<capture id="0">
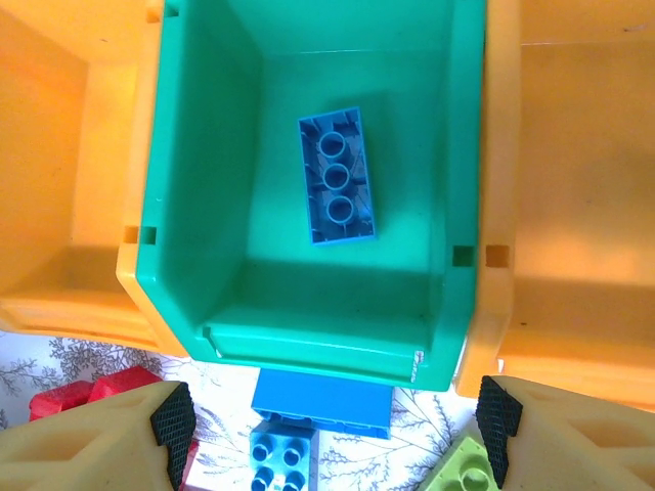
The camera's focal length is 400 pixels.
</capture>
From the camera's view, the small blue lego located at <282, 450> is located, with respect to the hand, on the left.
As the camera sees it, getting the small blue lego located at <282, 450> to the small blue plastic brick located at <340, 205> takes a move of 2.8 cm right, 11.9 cm up and 0.1 cm back.
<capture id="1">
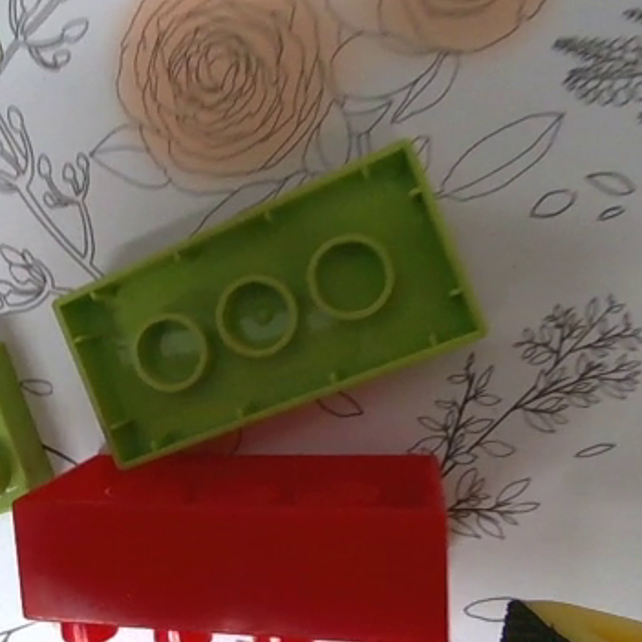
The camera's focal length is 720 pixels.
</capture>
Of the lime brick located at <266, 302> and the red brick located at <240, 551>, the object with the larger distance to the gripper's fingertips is the lime brick.
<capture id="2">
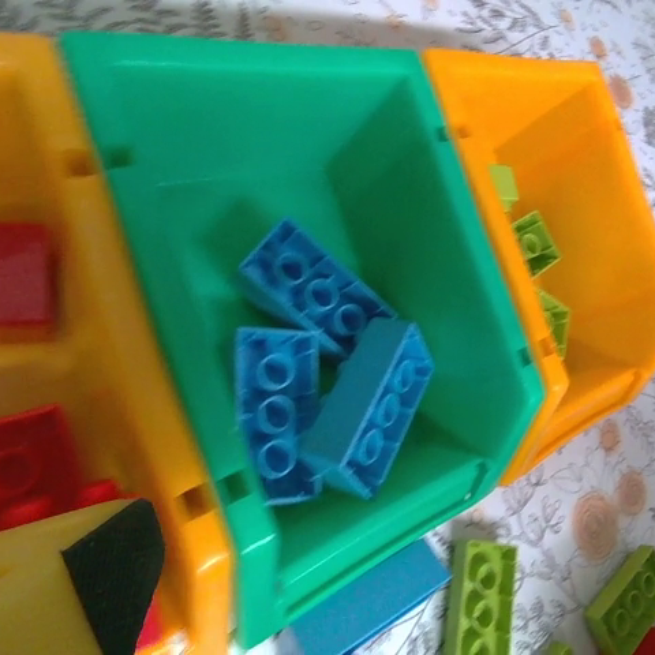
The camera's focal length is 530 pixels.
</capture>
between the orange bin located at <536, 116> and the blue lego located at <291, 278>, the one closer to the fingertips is the blue lego.
